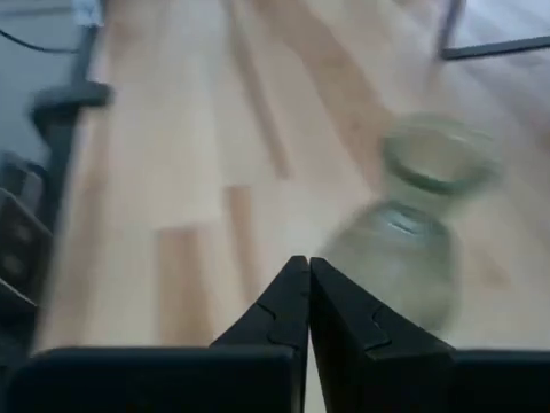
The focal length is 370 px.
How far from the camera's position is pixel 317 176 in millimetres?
242

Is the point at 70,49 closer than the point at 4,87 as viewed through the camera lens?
No

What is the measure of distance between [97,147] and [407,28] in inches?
12.33

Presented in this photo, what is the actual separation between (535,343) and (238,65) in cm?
29.1

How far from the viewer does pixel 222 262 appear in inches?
7.92

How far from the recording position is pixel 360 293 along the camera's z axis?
3.08 inches

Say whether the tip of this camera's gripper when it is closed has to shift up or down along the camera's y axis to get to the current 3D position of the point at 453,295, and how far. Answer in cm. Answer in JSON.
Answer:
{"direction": "down", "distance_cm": 2.5}

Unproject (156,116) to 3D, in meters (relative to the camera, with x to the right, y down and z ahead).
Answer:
(-0.091, -0.069, 0.287)

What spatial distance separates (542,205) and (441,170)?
0.060m

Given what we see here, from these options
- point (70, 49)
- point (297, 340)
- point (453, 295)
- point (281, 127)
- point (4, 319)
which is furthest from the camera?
point (70, 49)

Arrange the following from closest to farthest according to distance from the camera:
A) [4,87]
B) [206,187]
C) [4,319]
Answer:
1. [4,319]
2. [206,187]
3. [4,87]

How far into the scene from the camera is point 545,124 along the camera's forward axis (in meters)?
0.272

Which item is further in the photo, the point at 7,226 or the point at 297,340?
the point at 7,226

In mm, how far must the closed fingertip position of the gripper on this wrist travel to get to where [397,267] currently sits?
104

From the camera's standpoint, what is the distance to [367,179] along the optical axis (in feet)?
0.783

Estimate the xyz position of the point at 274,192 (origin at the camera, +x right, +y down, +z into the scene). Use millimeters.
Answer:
(0, -9, 233)

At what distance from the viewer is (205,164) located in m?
0.250

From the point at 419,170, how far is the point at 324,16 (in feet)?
0.790

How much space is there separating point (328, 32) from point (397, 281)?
277mm

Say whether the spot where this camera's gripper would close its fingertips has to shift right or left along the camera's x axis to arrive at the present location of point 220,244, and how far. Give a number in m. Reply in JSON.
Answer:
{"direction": "left", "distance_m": 0.040}

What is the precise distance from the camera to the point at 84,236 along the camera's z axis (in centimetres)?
21.3

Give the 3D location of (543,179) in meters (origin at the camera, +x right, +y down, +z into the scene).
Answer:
(0.170, -0.017, 0.237)

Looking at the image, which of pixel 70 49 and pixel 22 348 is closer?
pixel 22 348

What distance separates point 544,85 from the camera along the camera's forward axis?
0.305 metres

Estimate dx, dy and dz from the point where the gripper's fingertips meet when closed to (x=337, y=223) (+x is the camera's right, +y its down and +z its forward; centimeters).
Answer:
(2.6, -1.0, 10.8)

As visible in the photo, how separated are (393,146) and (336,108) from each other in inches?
2.30

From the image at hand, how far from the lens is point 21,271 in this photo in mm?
169
